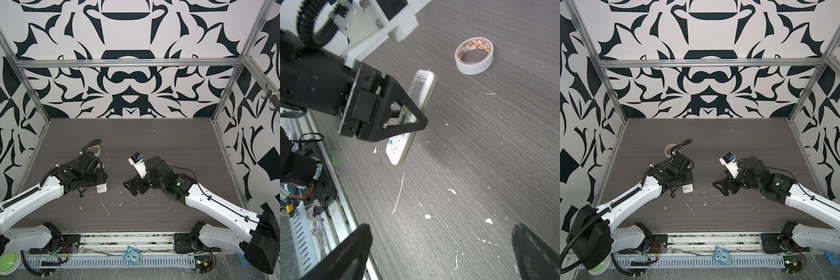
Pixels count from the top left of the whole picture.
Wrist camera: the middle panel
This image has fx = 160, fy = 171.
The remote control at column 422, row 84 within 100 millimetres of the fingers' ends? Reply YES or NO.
NO.

